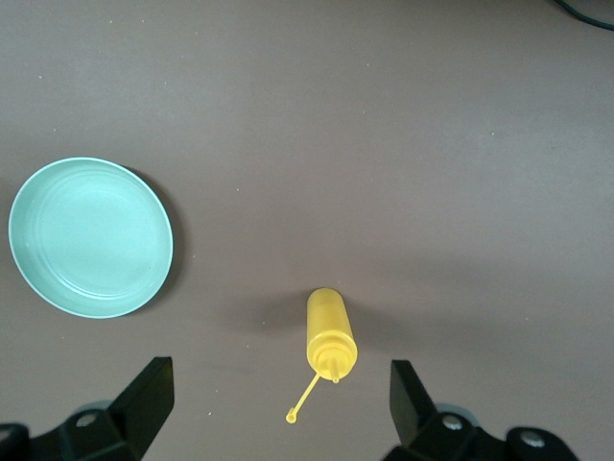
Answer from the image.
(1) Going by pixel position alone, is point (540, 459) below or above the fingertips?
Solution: In the picture, point (540, 459) is below the fingertips.
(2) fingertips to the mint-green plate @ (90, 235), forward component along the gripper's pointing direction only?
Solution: About 12.2 in, forward only.
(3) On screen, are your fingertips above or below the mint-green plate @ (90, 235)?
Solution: The fingertips appear below the mint-green plate @ (90, 235) in the picture.
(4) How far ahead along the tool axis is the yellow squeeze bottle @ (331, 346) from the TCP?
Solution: About 6.8 in along the axis.
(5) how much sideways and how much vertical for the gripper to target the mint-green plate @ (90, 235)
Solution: 10.4 in left and 0.8 in up to line up with the mint-green plate @ (90, 235).
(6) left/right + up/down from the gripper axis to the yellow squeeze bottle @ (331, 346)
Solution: The sideways and vertical offset from the gripper's axis to the yellow squeeze bottle @ (331, 346) is 1.3 in right and 2.6 in down.
